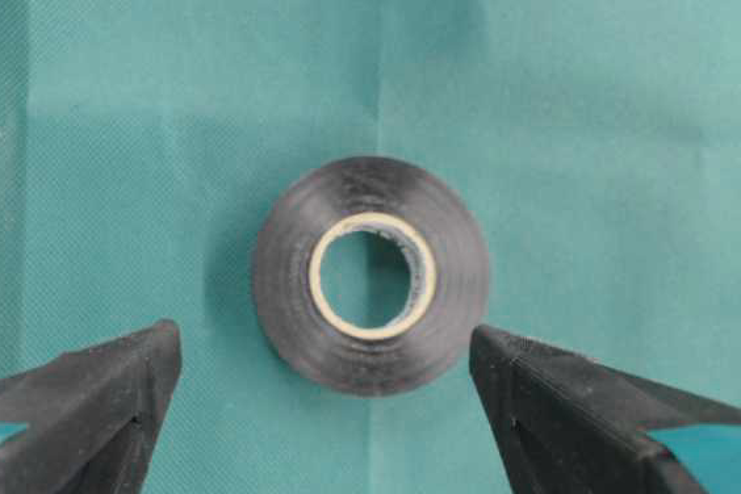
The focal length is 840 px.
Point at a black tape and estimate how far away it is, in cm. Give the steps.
Position in the image: (344, 189)
Edges: (371, 158), (371, 396)
Apparent span = 396 - 158 = 238 px
Actual span ≈ 7.0 cm
Depth = focal length * actual span / apparent span = 840 * 7.0 / 238 = 24.7 cm
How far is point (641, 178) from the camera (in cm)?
27.5
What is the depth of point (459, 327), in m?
0.247
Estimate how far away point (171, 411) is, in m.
0.254
